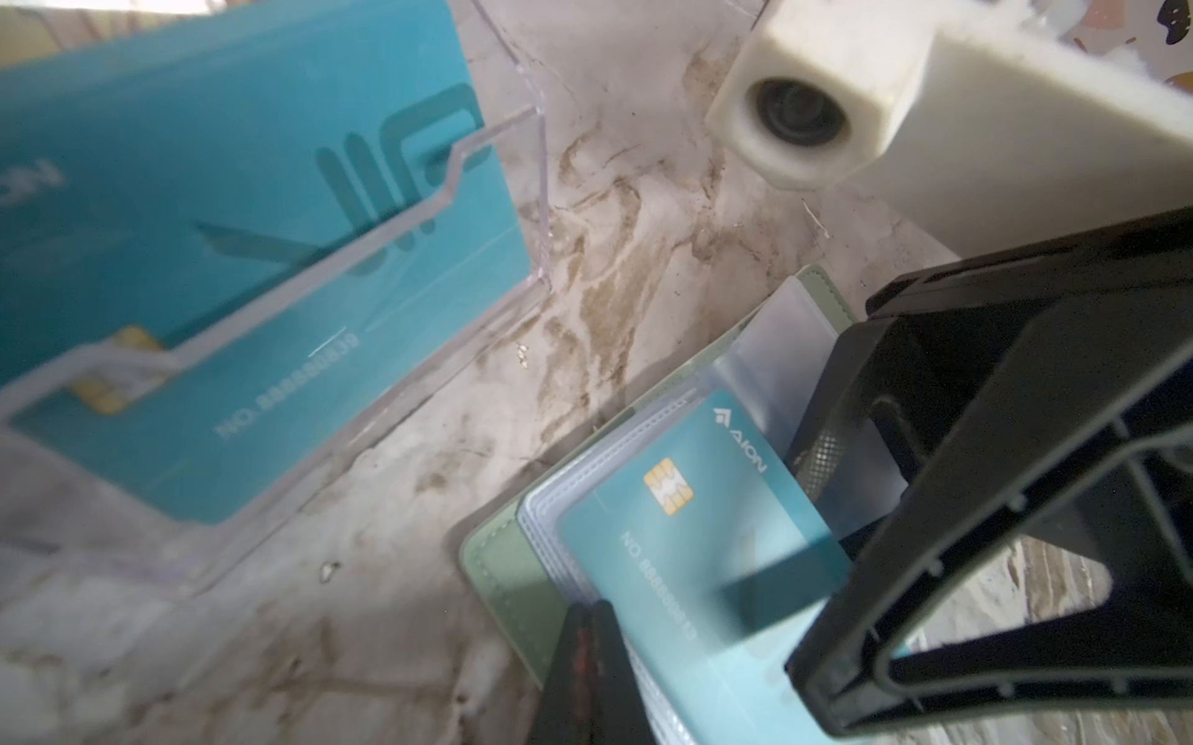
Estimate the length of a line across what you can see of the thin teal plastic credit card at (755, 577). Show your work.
True size ≈ 5.3 cm
Opposite edges: (638, 655), (828, 529)
Size in pixels = √((828 - 638)² + (655 - 529)²) = 228 px
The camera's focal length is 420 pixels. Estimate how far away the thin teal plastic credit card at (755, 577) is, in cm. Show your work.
Distance = focal length × true size / size in pixels = 420 × 5.3 / 228 = 9.8 cm
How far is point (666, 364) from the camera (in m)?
0.132
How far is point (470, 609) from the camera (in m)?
0.094
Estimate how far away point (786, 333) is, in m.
0.142
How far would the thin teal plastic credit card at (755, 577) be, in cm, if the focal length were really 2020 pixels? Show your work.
Distance = focal length × true size / size in pixels = 2020 × 5.3 / 228 = 47.0 cm
